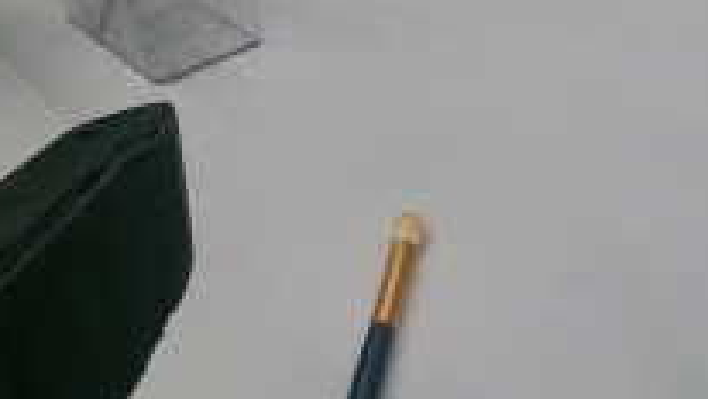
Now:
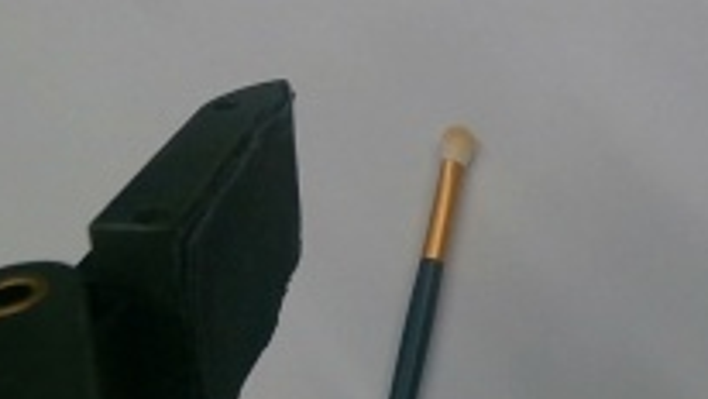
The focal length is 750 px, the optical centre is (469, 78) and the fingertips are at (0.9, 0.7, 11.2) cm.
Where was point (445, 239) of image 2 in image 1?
[396, 305]
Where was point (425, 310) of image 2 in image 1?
[373, 365]
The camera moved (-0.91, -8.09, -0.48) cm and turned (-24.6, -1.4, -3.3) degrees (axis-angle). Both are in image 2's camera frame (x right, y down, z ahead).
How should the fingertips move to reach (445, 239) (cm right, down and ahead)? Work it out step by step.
In image 1: (396, 305)
Lens distortion: small
With the camera's turn undone = (396, 305) rotated by (24.6, 1.4, 3.3) degrees = (414, -28)
Parallax in y = -28 - 239 = -267 px
Pixels from centre = -28 - 78 = -106 px
Depth = (focal length × move down - pixels from centre × move ahead) / parallax = (750 × (-8.09) - (-106) × (-0.48)) / (-267) = (-6067.5 - 50.88) / (-267) = -6118.38 / (-267) = 22.9 cm
Right of the camera = (x - centre x) × depth / focal length = (445 - 469) × 22.9 / 750 = -0.7 cm
Down from the camera = (y - centre y) × depth / focal length = (239 - 78) × 22.9 / 750 = 4.9 cm
From the fingertips = (right, down, depth) - fingertips = (-0.7, 4.9, 22.9) - (0.9, 0.7, 11.2) = (-1.6, 4.2, 11.7) cm
Between the fingers? no
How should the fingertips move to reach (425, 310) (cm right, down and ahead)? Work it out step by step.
In image 1: (373, 365)
Lens distortion: small
With the camera's turn undone = (373, 365) rotated by (24.6, 1.4, 3.3) degrees = (391, 25)
Parallax in y = 25 - 310 = -285 px
Pixels from centre = 25 - 78 = -53 px
Depth = (focal length × move down - pixels from centre × move ahead) / parallax = (750 × (-8.09) - (-53) × (-0.48)) / (-285) = (-6067.5 - 25.44) / (-285) = -6092.94 / (-285) = 21.4 cm
Right of the camera = (x - centre x) × depth / focal length = (425 - 469) × 21.4 / 750 = -1.3 cm
Down from the camera = (y - centre y) × depth / focal length = (310 - 78) × 21.4 / 750 = 6.6 cm
From the fingertips = (right, down, depth) - fingertips = (-1.3, 6.6, 21.4) - (0.9, 0.7, 11.2) = (-2.2, 5.9, 10.2) cm
Between the fingers? no
